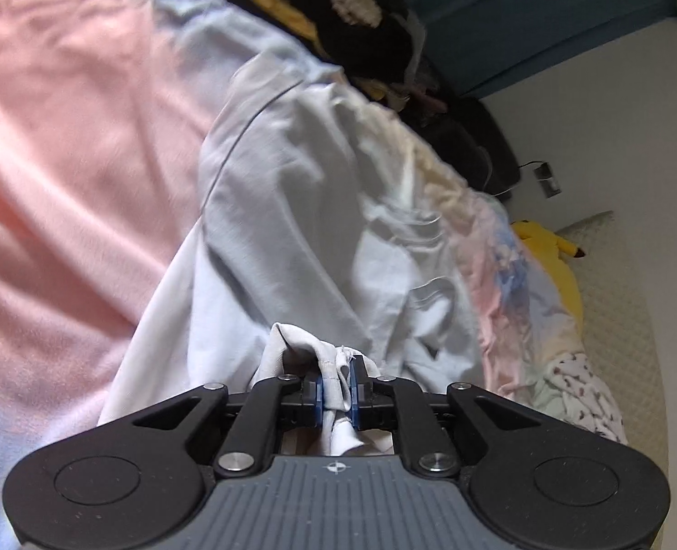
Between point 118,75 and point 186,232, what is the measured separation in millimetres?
109

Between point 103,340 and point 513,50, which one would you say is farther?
point 513,50

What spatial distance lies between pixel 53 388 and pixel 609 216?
1667 millimetres

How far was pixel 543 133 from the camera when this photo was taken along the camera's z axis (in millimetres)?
1415

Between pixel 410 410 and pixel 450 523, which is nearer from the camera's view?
pixel 450 523

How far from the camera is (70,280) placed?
104 mm

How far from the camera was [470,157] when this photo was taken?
1084 millimetres

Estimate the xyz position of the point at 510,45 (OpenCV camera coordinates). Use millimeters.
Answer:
(884, -1187, 1293)

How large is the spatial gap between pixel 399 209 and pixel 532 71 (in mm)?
1828

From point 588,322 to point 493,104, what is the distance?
1277mm

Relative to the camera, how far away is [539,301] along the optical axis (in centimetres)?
80.5

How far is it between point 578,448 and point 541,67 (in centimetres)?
211.0

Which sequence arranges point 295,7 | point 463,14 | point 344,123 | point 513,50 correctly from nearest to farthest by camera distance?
point 344,123 < point 295,7 < point 463,14 < point 513,50

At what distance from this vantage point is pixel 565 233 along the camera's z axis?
1.219 meters

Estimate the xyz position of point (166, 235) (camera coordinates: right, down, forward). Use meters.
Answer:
(-0.085, -0.020, 0.154)

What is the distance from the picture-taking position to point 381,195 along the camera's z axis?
1.155 ft

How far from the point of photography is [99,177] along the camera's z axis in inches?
5.10

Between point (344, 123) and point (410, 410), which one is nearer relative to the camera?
point (410, 410)

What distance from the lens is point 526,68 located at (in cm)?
142.4

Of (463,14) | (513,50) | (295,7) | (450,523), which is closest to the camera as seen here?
(450,523)

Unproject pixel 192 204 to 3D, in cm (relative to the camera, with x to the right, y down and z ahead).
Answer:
(-7.9, -3.9, 17.0)

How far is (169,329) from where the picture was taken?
132mm

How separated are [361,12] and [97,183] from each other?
1015mm
